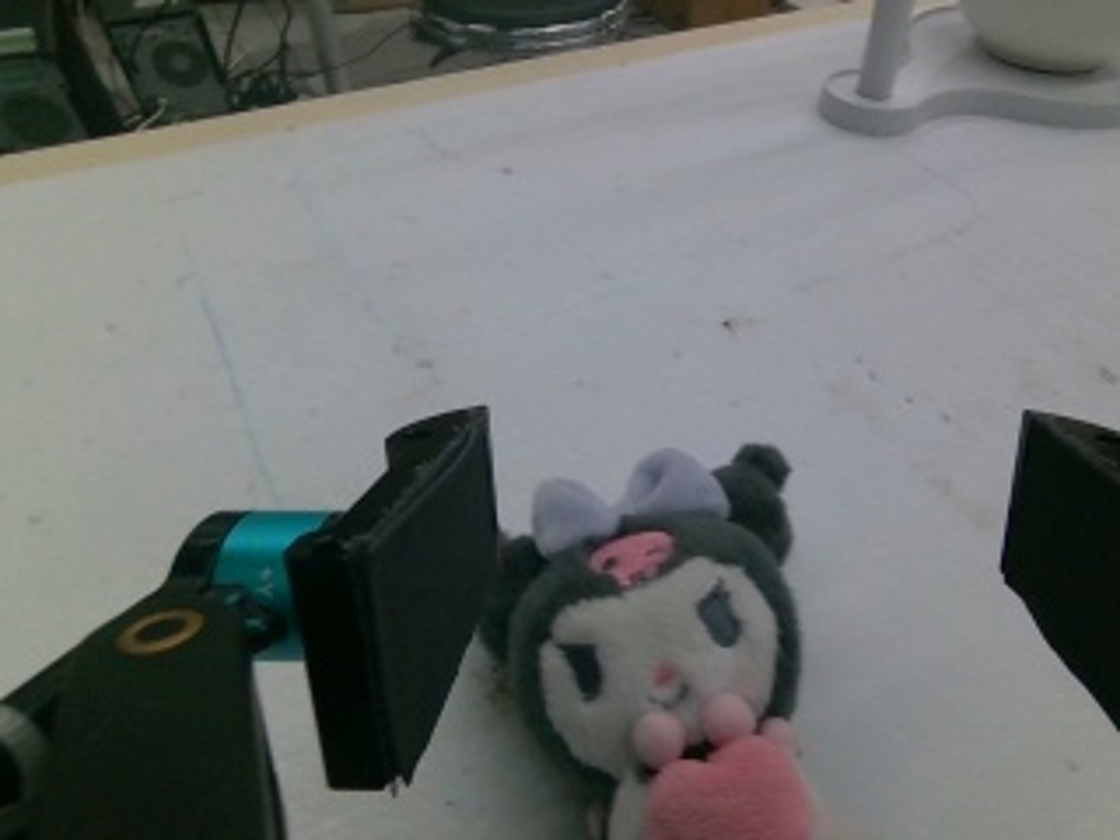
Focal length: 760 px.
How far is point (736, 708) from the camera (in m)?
0.14
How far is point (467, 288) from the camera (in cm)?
30.3
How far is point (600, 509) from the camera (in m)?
0.17
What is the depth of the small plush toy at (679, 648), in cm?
15.8
